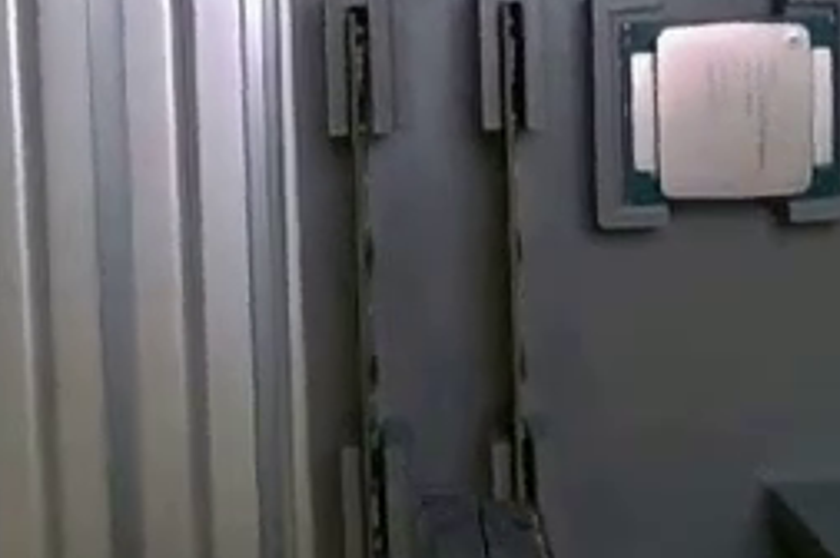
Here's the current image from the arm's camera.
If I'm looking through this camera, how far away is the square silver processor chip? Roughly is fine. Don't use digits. thirty-one centimetres
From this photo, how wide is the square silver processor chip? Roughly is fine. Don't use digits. four centimetres
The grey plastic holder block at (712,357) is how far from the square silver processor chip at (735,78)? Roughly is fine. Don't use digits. seven centimetres
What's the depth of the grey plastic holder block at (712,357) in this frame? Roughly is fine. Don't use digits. thirty-three centimetres
